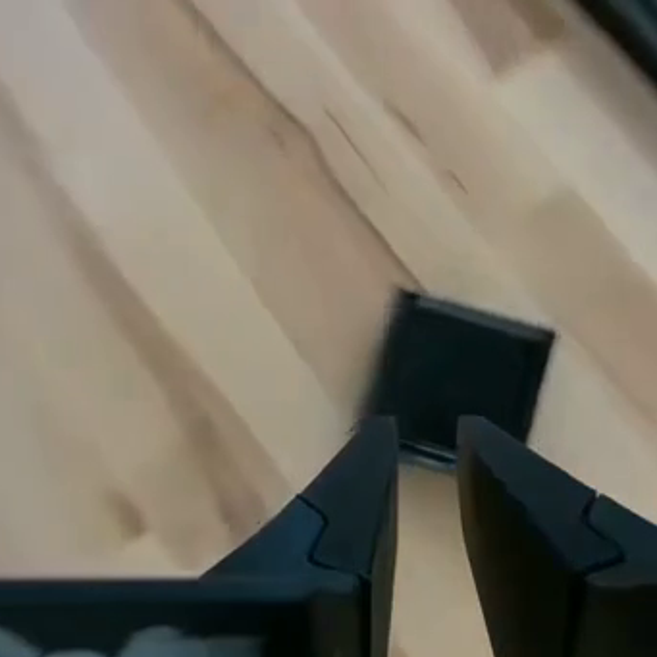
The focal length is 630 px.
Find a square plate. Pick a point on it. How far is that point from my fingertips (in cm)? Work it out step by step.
Where the fingertips would meet: at (440, 449), depth ≈ 10.9 cm
Square plate: at (465, 372), depth ≈ 23.5 cm
Forward = object depth − fingertip depth = 23.5 − 10.9 = 12.6 cm
Right of the fingertips ≈ 2.1 cm
Down from the fingertips ≈ -0.7 cm
Straight-line distance = √(forward² + right² + down²) = √(12.6² + 2.1² + (-0.7)²) = 12.8 cm
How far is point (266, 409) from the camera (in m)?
0.251
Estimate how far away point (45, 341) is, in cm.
26.4
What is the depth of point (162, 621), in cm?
3.5
